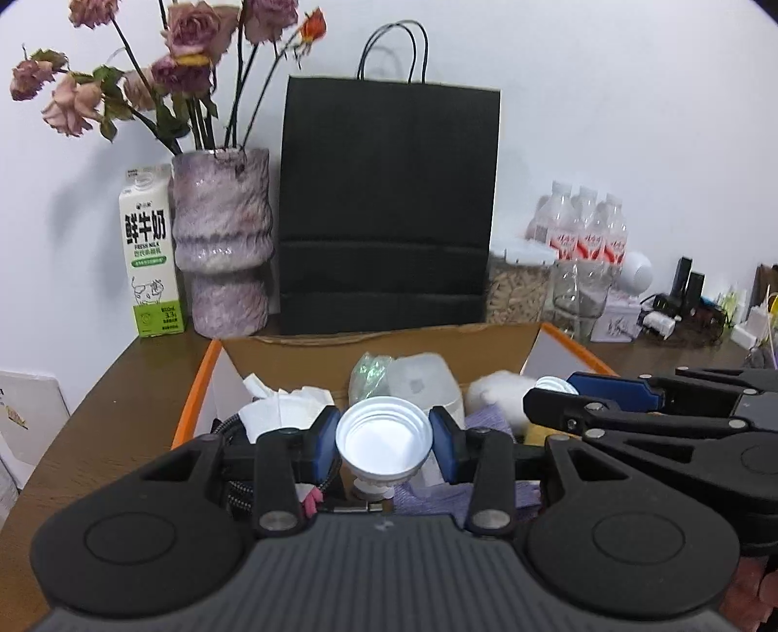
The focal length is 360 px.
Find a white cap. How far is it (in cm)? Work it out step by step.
Pixel: (384, 439)
Opposite edges: (343, 460), (428, 419)
Apparent span = √((428 − 343)² + (460 − 419)²) = 94 px
Real span ≈ 3.5 cm
Depth = focal length × real span ÷ apparent span = 360 × 3.5 ÷ 94 = 13.4 cm
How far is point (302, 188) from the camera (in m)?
0.384
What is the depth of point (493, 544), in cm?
5.2
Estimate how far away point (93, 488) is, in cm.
19.8
